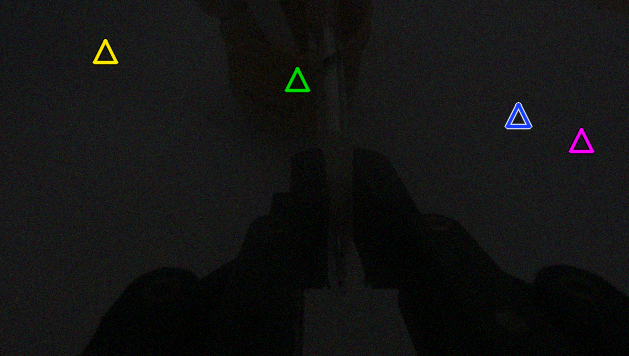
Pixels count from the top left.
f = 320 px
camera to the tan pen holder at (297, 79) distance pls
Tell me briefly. The camera is 16.0 cm from the tan pen holder at (297, 79).
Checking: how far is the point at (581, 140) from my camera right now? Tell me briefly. The depth is 22.0 cm.
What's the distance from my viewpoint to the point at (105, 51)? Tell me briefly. Its depth is about 24.7 cm.
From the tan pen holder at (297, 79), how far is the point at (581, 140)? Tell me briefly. Close to 20.3 cm.
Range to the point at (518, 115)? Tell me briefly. Approximately 22.8 cm.
